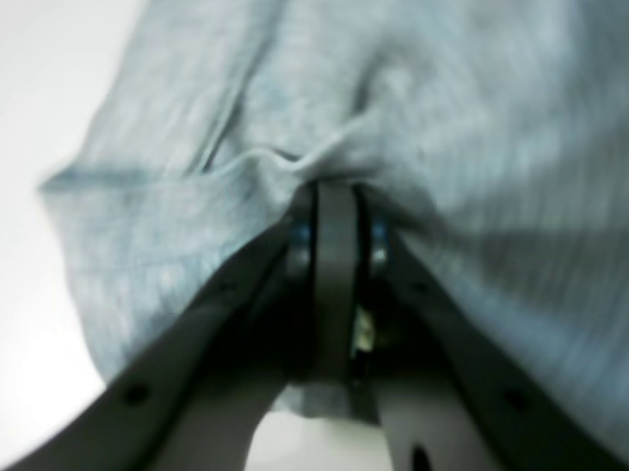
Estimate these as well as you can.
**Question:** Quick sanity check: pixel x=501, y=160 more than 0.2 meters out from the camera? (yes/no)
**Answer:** No

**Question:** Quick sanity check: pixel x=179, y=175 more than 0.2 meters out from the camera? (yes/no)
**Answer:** No

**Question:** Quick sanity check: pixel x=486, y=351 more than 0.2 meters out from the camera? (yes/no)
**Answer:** No

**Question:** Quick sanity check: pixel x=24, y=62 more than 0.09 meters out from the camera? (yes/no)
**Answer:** Yes

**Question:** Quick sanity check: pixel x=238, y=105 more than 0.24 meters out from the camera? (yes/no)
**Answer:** No

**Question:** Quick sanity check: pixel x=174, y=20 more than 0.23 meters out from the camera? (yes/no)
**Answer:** No

